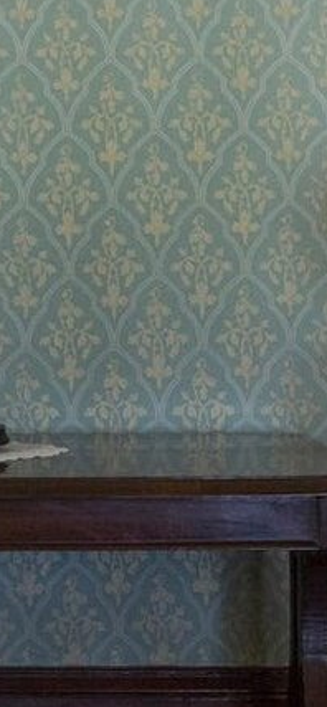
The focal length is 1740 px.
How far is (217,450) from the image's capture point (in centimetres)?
308

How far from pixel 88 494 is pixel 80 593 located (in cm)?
81

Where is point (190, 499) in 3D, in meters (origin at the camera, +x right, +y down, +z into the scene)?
(0.04, 0.22, 2.62)

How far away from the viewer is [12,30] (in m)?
3.37

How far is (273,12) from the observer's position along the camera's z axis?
338 cm

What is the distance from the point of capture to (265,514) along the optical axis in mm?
2625

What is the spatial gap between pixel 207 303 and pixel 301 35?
547mm

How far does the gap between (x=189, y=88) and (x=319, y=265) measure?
0.42 meters

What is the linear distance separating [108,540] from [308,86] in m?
1.16

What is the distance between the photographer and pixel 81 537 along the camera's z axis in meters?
2.62

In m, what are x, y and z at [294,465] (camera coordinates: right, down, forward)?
(0.21, 0.18, 2.83)

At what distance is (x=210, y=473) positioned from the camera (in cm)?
273

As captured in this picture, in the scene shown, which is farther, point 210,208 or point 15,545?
point 210,208

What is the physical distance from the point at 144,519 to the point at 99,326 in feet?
2.68

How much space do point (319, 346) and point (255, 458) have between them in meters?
0.50

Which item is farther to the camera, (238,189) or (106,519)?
(238,189)

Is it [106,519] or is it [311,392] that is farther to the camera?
[311,392]

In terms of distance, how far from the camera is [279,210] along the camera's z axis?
338 centimetres

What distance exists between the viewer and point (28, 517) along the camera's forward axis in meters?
2.61

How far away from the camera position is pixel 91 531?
2623 millimetres

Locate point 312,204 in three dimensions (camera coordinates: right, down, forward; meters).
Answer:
(0.29, -0.29, 3.38)
